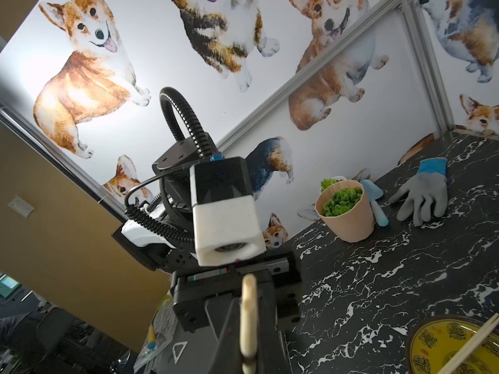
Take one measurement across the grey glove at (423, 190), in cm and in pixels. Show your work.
Physical size ≈ 12.1 cm
Edges: (409, 178), (445, 209)
Size in pixels = √((445 − 409)² + (209 − 178)²) = 48 px
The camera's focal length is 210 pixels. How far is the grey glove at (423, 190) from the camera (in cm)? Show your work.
Depth = focal length × physical size / size in pixels = 210 × 12.1 / 48 = 52.9 cm
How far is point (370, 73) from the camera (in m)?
0.618
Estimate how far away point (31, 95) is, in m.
0.582
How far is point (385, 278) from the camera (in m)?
0.480
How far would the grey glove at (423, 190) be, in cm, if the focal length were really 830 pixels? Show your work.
Depth = focal length × physical size / size in pixels = 830 × 12.1 / 48 = 209.2 cm
